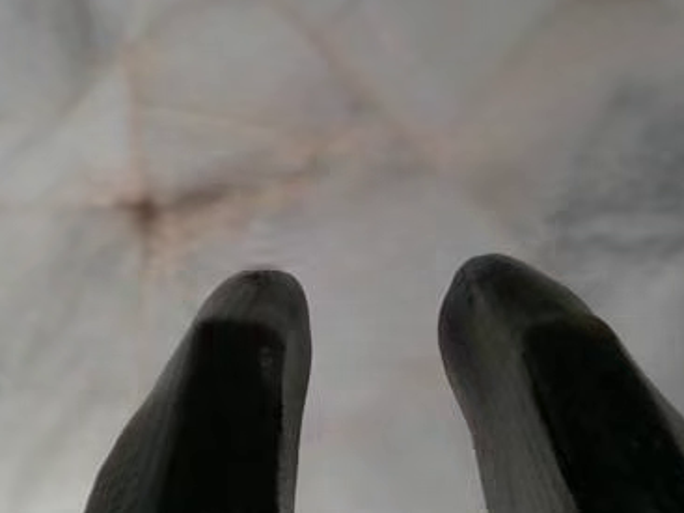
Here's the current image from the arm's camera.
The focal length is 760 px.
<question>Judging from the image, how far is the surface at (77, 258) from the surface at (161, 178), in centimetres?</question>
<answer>10.6</answer>
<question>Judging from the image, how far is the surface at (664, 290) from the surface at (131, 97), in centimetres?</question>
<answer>51.2</answer>
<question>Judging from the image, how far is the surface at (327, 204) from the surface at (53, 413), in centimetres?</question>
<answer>30.3</answer>
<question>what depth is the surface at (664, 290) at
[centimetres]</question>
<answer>64.7</answer>
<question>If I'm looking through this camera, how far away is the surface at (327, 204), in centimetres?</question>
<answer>67.3</answer>
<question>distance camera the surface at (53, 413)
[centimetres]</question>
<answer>66.7</answer>
